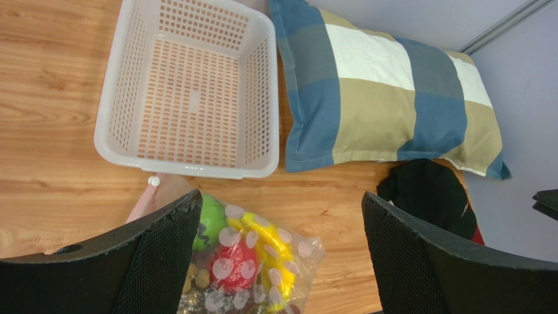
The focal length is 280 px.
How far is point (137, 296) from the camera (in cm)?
8.3
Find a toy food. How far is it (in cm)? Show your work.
Location: (212, 217)
Endpoints: (207, 248), (216, 200)
Apparent size = sqrt((216 - 207)**2 + (248 - 200)**2) = 49 px
Actual size ~ 7.0 cm
Distance = focal length * actual size / apparent size = 280 * 7.0 / 49 = 40.0 cm
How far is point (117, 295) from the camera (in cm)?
7.3
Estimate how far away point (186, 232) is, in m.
0.125
